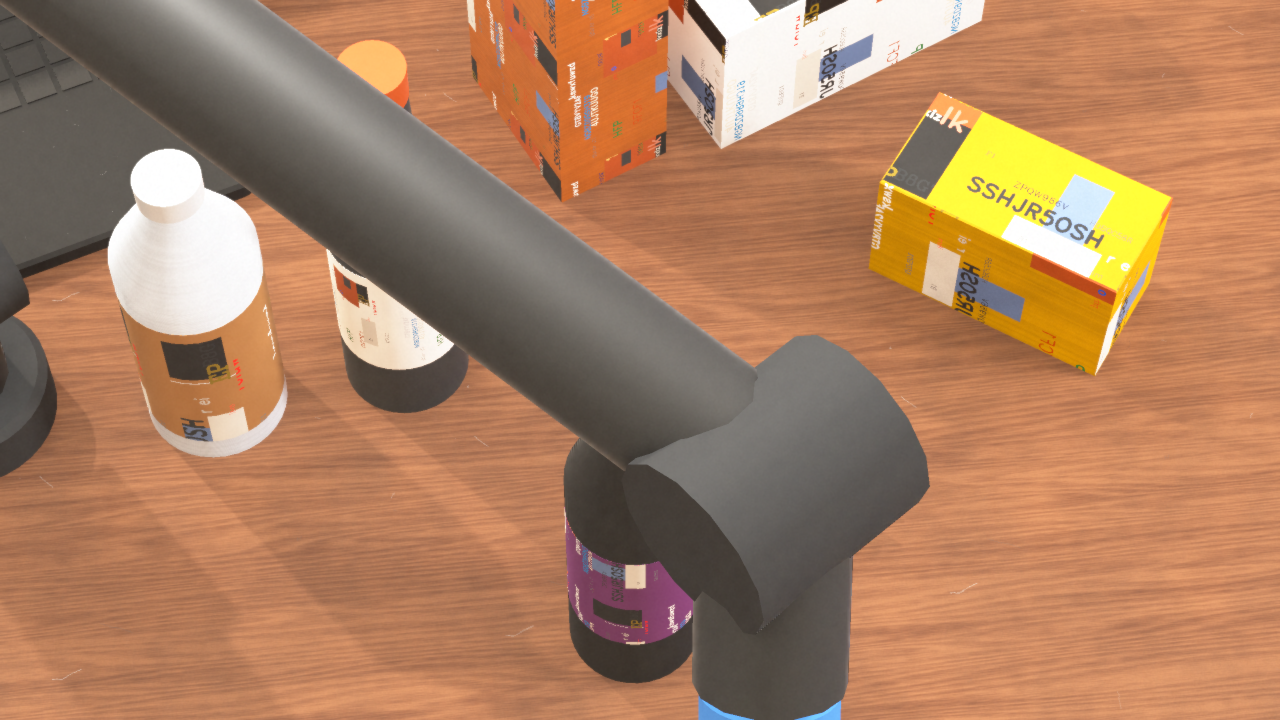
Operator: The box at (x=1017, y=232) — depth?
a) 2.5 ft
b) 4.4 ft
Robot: b)
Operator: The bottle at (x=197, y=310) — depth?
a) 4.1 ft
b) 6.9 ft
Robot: a)
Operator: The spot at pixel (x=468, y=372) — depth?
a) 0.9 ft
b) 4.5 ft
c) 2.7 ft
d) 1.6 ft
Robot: b)
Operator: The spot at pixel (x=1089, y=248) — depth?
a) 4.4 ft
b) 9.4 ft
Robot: a)
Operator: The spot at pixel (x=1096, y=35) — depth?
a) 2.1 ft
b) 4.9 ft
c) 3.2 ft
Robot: b)
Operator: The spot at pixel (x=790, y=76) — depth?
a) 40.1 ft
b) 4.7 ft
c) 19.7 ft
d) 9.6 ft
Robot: b)
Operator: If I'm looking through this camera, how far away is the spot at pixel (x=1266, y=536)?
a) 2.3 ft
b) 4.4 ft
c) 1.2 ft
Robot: b)
